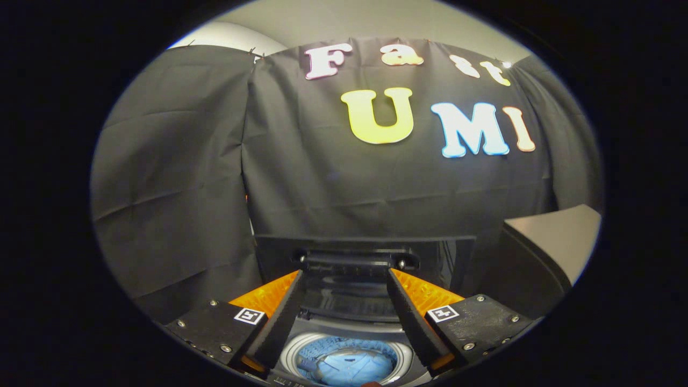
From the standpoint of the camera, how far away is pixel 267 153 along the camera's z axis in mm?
654

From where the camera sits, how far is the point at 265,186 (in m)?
0.658

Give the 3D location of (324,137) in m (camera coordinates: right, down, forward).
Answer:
(-0.103, -0.307, 0.697)

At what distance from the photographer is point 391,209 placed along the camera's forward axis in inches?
28.52

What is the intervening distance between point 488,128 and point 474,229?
1.821 ft

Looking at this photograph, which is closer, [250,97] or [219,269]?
[219,269]

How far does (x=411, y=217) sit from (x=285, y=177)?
1.842 feet

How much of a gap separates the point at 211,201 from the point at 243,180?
17.7 centimetres

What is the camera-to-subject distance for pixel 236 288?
51.6 centimetres

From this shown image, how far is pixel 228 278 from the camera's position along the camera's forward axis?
504mm

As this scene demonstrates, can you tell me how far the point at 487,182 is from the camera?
2.034 ft

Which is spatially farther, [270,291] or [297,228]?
[297,228]

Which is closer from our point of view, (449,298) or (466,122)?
(449,298)

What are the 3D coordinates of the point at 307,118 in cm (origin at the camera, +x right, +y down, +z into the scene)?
(-18.5, -41.3, 68.1)

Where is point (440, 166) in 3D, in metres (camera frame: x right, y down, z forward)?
(0.390, -0.165, 0.672)

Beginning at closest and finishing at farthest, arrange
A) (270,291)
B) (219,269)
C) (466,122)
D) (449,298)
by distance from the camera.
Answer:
(449,298)
(270,291)
(219,269)
(466,122)

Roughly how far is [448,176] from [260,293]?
77.8 centimetres

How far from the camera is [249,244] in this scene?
0.632 meters

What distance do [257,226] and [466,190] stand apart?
3.036ft

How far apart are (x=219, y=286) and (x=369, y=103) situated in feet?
3.536

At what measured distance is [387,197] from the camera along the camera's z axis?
0.721 m

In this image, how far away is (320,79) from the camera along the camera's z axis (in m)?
0.665

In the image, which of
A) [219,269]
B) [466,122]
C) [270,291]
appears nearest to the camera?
[270,291]
